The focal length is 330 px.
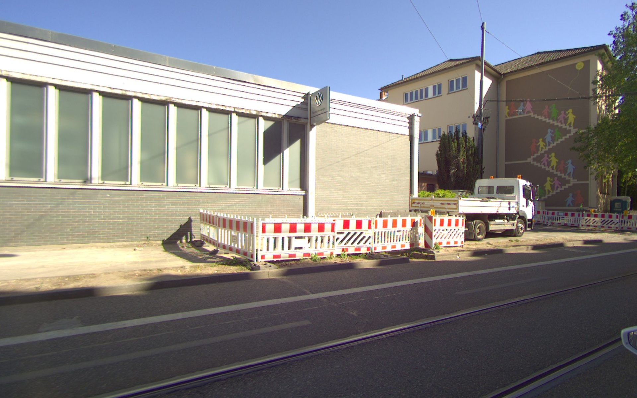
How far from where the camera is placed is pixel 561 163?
94.8ft

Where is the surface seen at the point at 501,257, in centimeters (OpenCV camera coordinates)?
(501, 151, 906)

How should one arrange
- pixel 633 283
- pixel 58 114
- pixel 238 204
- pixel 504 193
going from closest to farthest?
pixel 633 283
pixel 58 114
pixel 238 204
pixel 504 193

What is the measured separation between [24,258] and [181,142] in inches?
203

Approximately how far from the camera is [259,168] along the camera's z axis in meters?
12.3

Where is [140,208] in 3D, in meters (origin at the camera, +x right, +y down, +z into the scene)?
(-5.72, 0.20, 10.33)

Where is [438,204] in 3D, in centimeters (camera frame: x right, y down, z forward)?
(468, 13, 1303)

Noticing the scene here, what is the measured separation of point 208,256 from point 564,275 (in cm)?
807

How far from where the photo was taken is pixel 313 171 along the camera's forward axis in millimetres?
13451

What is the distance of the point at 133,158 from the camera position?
33.7 ft

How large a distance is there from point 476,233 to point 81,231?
45.6 ft

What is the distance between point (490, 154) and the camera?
32.5 m

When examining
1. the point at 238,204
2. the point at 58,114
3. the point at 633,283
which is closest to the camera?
the point at 633,283

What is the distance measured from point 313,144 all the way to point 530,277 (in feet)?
29.8

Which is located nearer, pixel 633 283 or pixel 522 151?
pixel 633 283

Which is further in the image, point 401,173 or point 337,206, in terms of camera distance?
point 401,173

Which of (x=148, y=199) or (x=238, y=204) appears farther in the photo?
(x=238, y=204)

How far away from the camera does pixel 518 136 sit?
31.5m

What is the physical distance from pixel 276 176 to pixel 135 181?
4762 mm

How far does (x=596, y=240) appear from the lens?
13.4m

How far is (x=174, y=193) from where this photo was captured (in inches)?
426

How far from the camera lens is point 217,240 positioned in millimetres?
9120

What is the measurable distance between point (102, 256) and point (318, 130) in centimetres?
870
